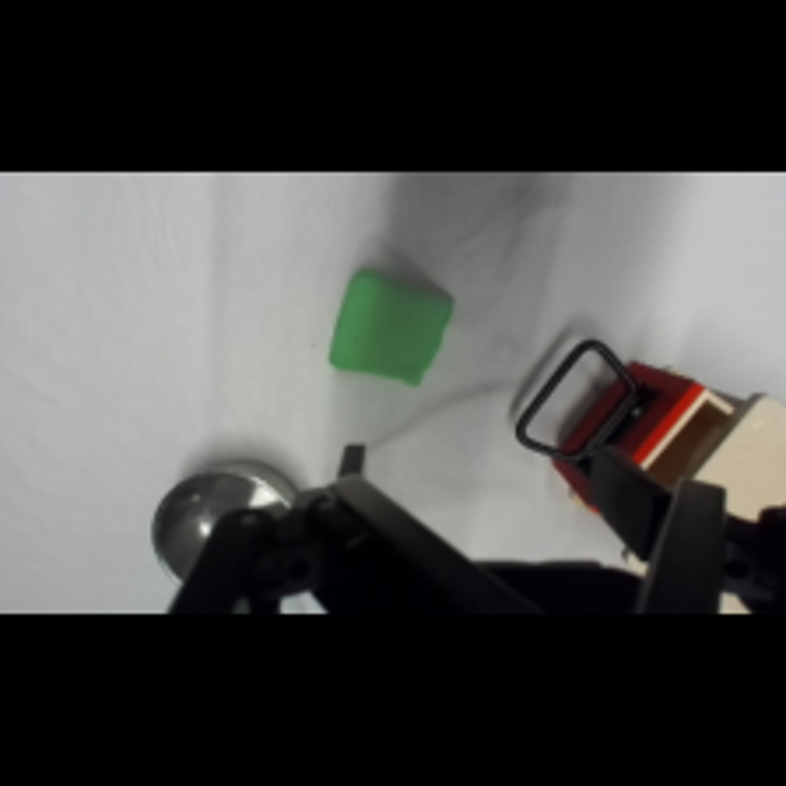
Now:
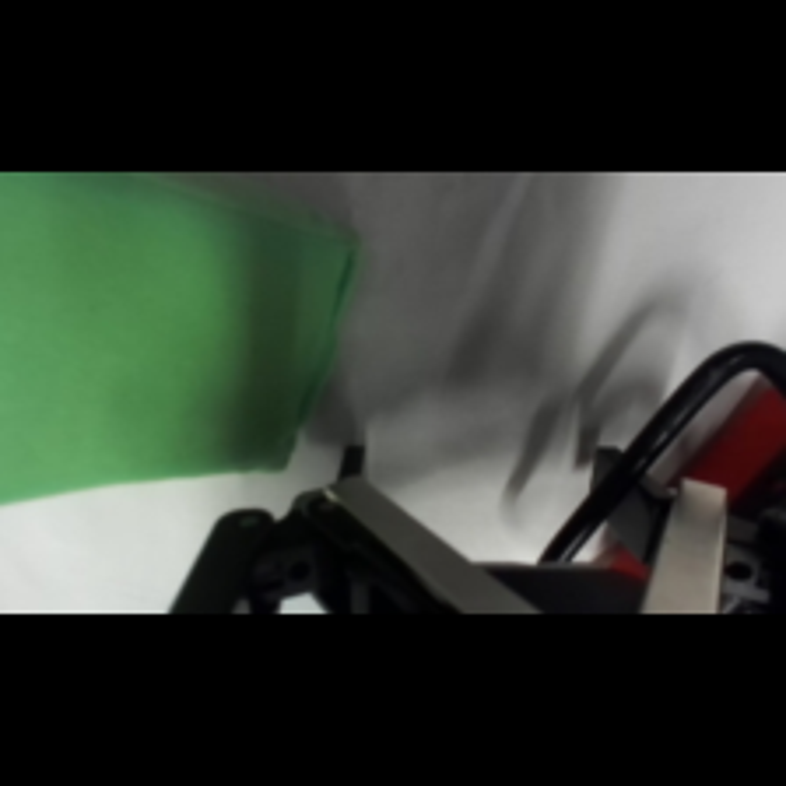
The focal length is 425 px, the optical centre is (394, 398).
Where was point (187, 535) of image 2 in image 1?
[369, 414]
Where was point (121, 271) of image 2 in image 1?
[391, 308]
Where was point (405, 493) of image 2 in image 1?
[458, 404]
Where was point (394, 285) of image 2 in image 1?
[458, 318]
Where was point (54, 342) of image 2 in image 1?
[374, 325]
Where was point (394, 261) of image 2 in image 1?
[459, 309]
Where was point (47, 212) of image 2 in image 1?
[382, 295]
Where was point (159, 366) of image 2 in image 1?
[391, 335]
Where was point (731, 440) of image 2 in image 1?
[606, 390]
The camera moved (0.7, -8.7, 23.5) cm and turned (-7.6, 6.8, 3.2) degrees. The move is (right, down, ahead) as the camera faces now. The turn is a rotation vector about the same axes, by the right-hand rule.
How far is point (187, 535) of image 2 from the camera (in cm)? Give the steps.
In image 1: (369, 414)
Lens distortion: small
Corrected for the turn = (369, 414) rotated by (7.6, -6.8, -3.2) degrees = (317, 360)
Disparity in y = 360 - 535 = -175 px
Pixels from centre = 360 - 398 = -38 px
Depth = (focal length * move down - pixels from centre * move ahead) / disparity = (425 * (-8.7) - (-38) * 23.5) / (-175) = (-3697.5 - (-893)) / (-175) = -2804.5 / (-175) = 16.0 cm
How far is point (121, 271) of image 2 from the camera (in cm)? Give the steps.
In image 1: (391, 308)
Lens distortion: small
Corrected for the turn = (391, 308) rotated by (7.6, -6.8, -3.2) degrees = (332, 248)
Disparity in x = 332 - 121 = 211 px
Pixels from centre = 332 - 394 = -62 px
Depth = (focal length * move right - pixels from centre * move ahead) / disparity = (425 * 0.7 - (-62) * 23.5) / 211 = (297.5 - (-1457)) / 211 = 1754.5 / 211 = 8.3 cm
